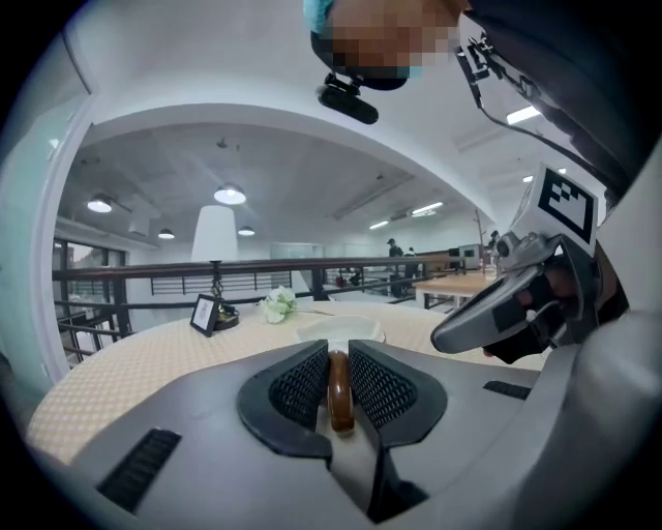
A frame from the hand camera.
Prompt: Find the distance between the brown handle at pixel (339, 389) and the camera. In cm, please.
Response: From the lens, the brown handle at pixel (339, 389) is about 8.4 cm away.

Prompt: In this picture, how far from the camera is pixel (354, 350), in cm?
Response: The camera sees pixel (354, 350) at a depth of 9.4 cm.

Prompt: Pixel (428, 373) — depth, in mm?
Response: Pixel (428, 373) has a depth from the camera of 60 mm.

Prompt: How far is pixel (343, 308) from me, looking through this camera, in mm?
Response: Looking through the camera, pixel (343, 308) is about 552 mm away.

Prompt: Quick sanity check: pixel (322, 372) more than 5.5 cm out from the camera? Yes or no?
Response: Yes

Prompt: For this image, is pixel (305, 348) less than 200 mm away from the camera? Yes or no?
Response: Yes

